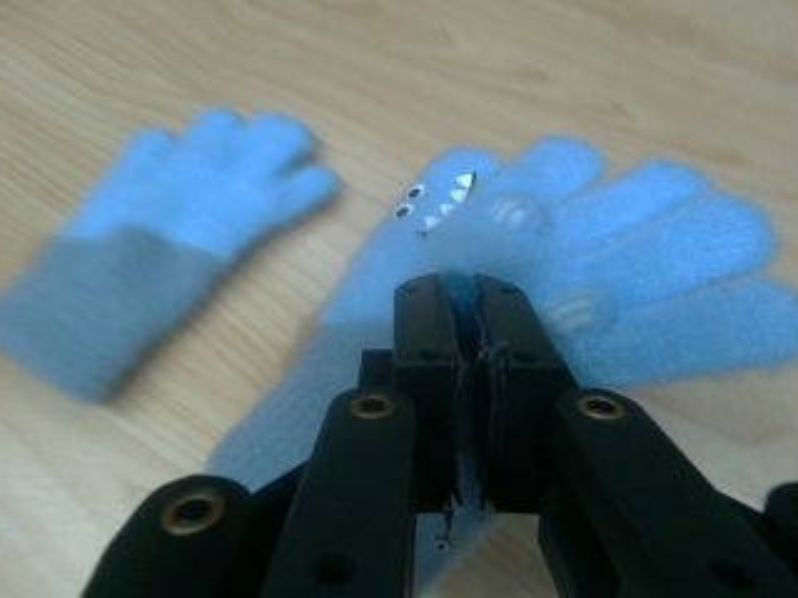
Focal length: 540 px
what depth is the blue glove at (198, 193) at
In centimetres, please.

Roughly 19.9cm

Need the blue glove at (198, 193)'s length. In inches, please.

Roughly 5.0in

